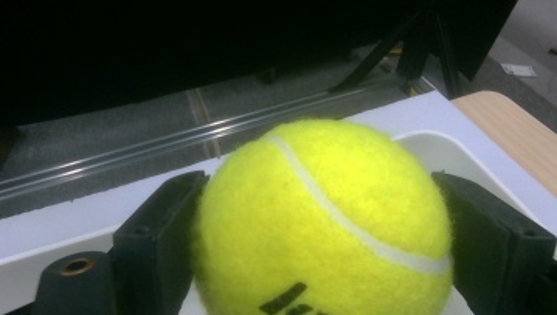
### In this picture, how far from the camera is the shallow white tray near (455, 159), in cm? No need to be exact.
19

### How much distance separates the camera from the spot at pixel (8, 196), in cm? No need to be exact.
109

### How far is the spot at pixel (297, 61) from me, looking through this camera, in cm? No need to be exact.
133

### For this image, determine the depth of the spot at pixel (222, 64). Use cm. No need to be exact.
120

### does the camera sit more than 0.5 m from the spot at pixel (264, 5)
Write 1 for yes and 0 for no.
1

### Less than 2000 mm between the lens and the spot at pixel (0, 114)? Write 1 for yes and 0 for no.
1

